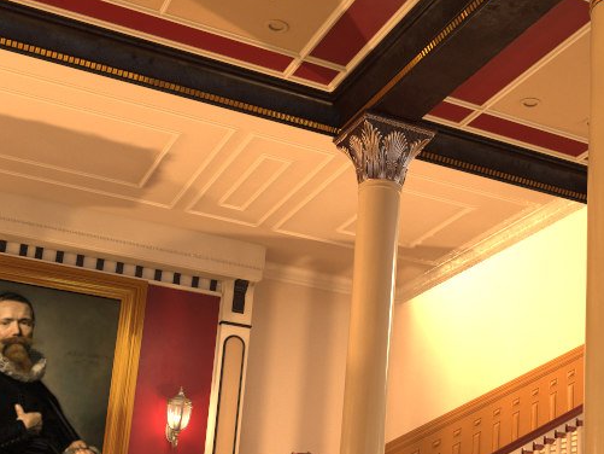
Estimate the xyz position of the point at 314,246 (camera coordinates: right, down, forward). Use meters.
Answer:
(0.16, 0.25, 13.07)

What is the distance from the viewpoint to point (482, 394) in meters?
14.4

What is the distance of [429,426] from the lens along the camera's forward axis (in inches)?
549

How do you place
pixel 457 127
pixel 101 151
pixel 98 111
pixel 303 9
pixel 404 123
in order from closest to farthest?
1. pixel 303 9
2. pixel 404 123
3. pixel 457 127
4. pixel 98 111
5. pixel 101 151

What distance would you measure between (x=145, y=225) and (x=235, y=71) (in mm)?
4230

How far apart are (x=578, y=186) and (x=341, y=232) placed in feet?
10.8

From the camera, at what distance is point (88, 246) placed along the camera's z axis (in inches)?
488

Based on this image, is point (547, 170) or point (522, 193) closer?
point (547, 170)

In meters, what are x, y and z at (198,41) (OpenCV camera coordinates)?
(-0.80, -1.41, 8.58)

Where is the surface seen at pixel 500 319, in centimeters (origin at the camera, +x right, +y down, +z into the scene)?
(289, 131, 1491)

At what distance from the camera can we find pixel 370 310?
8307 millimetres

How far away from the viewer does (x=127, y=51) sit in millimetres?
8638

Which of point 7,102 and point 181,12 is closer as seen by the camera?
point 181,12

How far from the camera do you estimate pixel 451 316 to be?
14606 millimetres

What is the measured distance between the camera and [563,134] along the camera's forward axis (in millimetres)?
9367

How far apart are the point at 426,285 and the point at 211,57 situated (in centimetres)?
590

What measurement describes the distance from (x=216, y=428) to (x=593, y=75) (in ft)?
25.7

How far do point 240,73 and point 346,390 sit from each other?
108 inches

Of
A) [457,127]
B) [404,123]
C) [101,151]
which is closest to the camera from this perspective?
[404,123]

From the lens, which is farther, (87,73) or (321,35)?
(87,73)

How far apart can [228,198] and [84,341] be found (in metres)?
2.39

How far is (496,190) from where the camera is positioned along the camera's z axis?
432 inches

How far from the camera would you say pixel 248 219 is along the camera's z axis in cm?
1238
